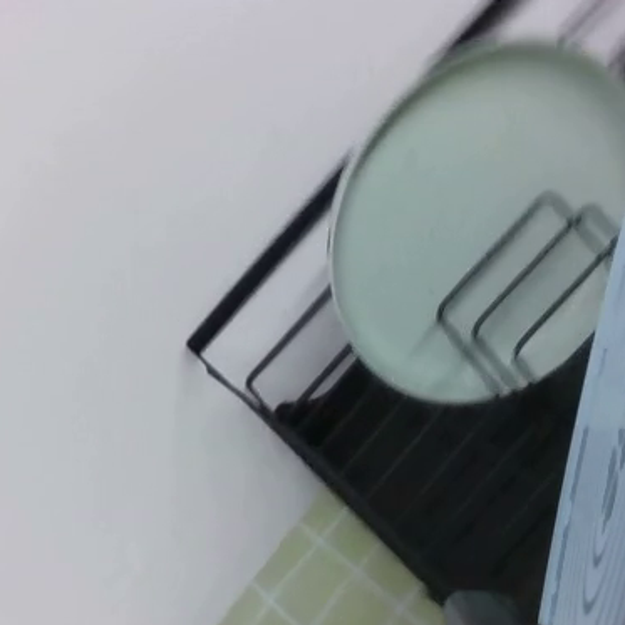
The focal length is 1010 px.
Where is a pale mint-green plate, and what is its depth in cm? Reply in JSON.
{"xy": [516, 121], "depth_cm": 53.5}
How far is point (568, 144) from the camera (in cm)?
54.2
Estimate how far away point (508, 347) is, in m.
0.571
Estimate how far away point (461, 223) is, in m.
0.555
